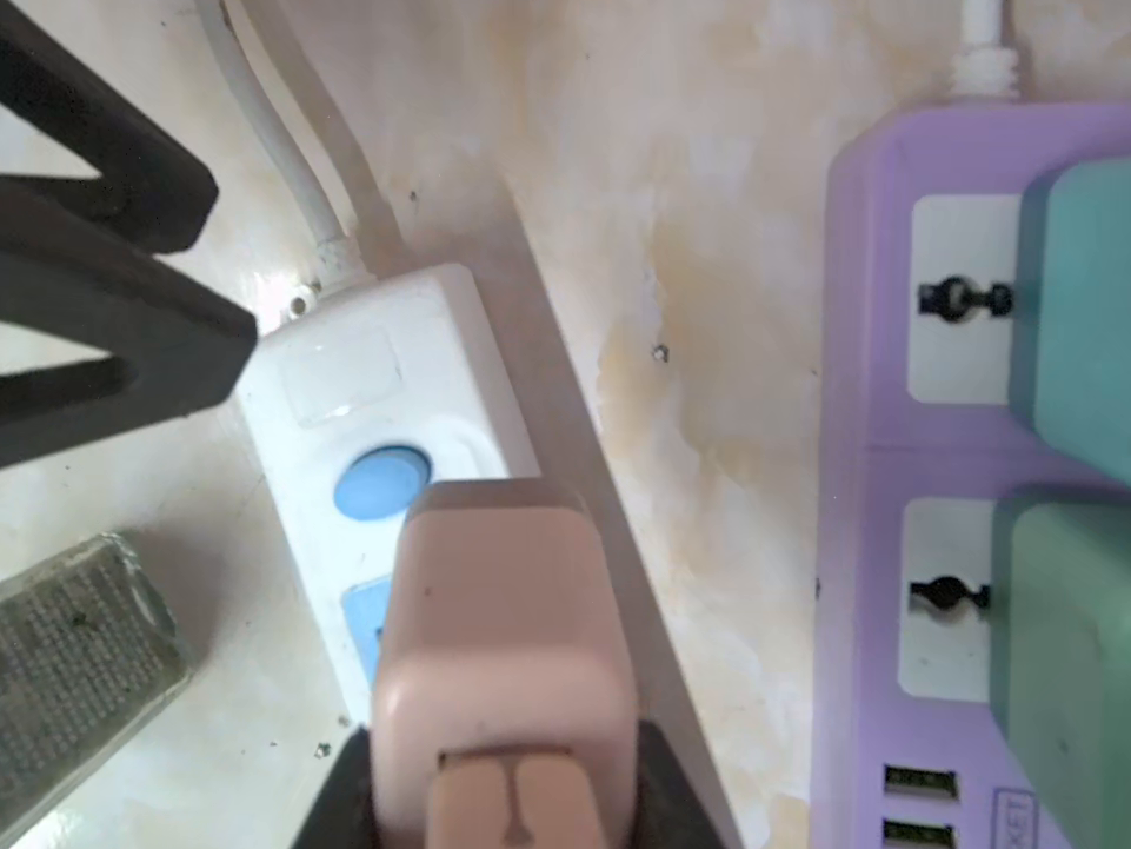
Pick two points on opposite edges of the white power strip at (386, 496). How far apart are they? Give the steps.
True size ≈ 5.4 cm
Edge pixels: (285, 530), (530, 448)
Apparent size = √((530 − 285)² + (530 − 448)²) = 258 px
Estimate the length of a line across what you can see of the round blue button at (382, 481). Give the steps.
True size ≈ 1.8 cm
Edge pixels: (352, 518), (411, 448)
Apparent size = √((411 − 352)² + (518 − 448)²) = 92 px
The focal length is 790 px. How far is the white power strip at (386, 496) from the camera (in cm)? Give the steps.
Depth = focal length × true size / apparent size = 790 × 5.4 / 258 = 16.5 cm
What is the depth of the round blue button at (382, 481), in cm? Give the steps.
Depth = focal length × true size / apparent size = 790 × 1.8 / 92 = 15.5 cm
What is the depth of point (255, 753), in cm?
20.2
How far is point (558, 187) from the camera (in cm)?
17.9
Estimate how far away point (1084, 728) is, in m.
0.10
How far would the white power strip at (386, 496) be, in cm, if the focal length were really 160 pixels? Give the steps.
Depth = focal length × true size / apparent size = 160 × 5.4 / 258 = 3.3 cm
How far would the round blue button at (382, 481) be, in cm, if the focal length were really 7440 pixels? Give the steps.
Depth = focal length × true size / apparent size = 7440 × 1.8 / 92 = 145.6 cm
